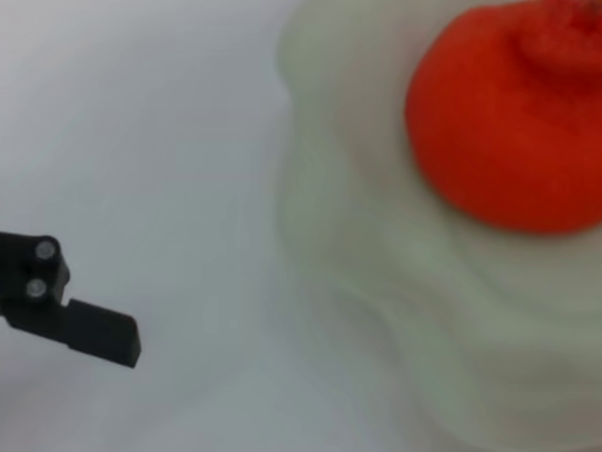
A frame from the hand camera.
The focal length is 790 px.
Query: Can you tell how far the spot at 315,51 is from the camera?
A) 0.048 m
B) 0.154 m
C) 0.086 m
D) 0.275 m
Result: D
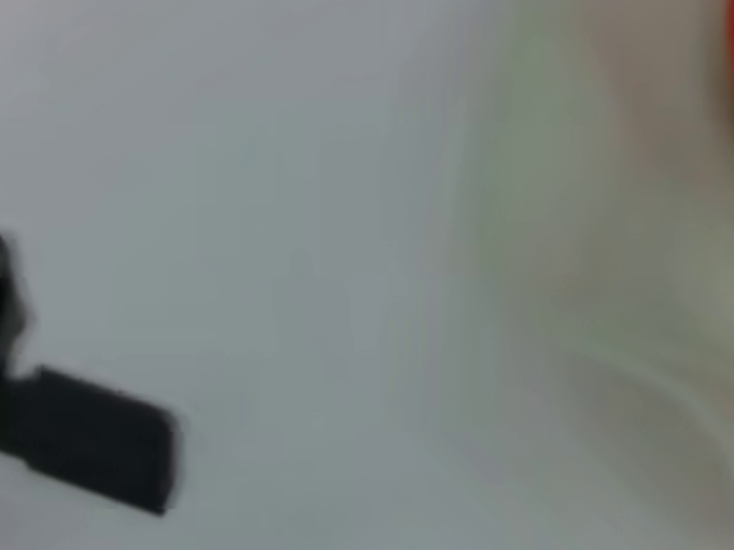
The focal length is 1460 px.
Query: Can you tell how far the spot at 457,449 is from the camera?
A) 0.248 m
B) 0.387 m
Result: A
